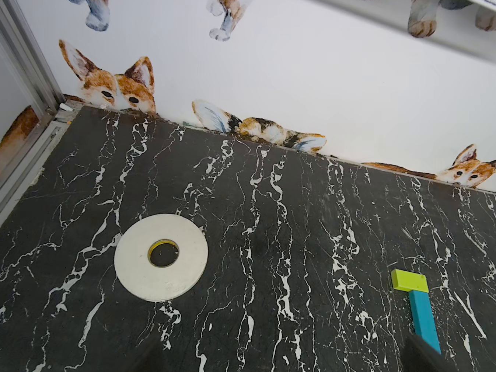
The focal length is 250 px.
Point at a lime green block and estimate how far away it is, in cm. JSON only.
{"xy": [408, 281], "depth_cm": 42.5}
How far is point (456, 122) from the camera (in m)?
0.512
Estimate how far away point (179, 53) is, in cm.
42.1
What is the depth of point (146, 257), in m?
0.345
